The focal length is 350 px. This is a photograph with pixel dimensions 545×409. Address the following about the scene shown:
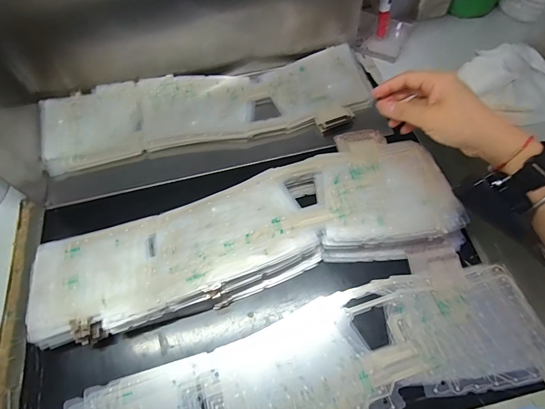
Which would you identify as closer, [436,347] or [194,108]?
[436,347]

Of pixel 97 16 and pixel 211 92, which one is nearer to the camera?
pixel 97 16

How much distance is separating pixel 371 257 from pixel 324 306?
7.5cm

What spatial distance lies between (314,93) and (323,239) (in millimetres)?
231

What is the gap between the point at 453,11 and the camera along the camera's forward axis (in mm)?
571

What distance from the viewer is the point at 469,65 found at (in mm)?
497

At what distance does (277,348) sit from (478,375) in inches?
7.50

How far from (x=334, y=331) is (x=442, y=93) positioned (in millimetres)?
263

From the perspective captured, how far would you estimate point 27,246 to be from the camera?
434 mm

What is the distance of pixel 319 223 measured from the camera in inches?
15.07

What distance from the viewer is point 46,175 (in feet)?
1.543

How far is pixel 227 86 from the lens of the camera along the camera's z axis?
0.518 m

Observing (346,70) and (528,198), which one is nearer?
(528,198)

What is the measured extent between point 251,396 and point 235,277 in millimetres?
111

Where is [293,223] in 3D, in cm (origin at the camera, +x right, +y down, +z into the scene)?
(2.3, 2.0, 38.3)

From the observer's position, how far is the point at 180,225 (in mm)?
391

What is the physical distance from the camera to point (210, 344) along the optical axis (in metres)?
0.359

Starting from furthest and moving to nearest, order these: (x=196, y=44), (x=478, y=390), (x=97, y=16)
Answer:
(x=196, y=44) > (x=97, y=16) > (x=478, y=390)

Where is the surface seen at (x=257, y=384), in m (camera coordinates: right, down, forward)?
(-0.015, 0.173, 0.337)

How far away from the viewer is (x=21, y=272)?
419 millimetres

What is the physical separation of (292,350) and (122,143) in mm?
351

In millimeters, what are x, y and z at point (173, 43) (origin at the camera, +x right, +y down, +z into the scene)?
(-133, -216, 471)

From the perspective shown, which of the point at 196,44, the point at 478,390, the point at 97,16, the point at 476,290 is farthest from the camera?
the point at 196,44
